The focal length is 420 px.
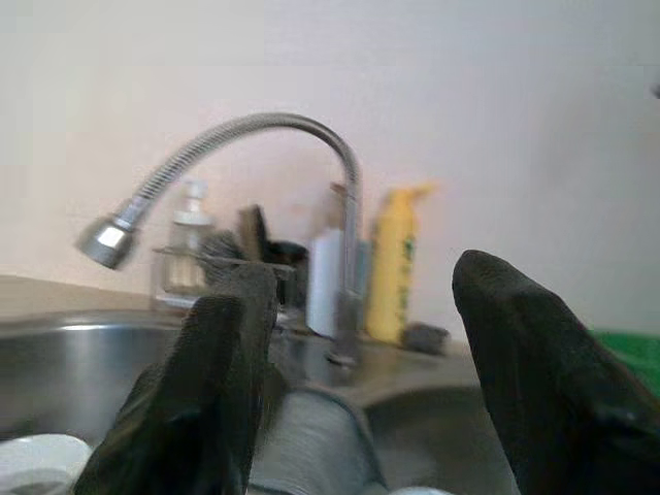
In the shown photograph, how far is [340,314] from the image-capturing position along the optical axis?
1.482 feet

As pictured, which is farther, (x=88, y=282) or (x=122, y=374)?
(x=88, y=282)

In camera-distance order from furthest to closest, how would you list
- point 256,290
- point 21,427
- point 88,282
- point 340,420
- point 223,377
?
point 88,282, point 21,427, point 340,420, point 256,290, point 223,377

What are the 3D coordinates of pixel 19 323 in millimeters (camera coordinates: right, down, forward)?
(-361, 93, 484)

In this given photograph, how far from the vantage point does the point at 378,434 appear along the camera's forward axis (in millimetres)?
360

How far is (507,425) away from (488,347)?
14 mm

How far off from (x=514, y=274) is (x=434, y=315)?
47.2 centimetres

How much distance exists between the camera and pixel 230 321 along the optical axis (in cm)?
6.6

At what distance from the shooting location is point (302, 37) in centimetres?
57.1

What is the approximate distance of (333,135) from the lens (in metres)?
0.430

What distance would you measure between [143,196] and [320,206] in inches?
9.78

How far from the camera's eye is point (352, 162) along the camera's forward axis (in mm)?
440

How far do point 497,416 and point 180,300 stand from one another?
523 mm

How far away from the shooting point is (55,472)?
441mm

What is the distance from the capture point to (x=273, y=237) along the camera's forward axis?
59.0 cm

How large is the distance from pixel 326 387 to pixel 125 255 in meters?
0.219

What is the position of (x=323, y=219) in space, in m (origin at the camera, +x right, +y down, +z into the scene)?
(-0.009, -0.033, 0.570)

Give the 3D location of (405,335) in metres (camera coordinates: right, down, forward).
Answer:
(0.093, 0.114, 0.515)

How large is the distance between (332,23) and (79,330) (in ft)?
1.665

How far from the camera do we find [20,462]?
448mm

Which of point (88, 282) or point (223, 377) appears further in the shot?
point (88, 282)

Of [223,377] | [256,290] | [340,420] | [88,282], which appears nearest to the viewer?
[223,377]
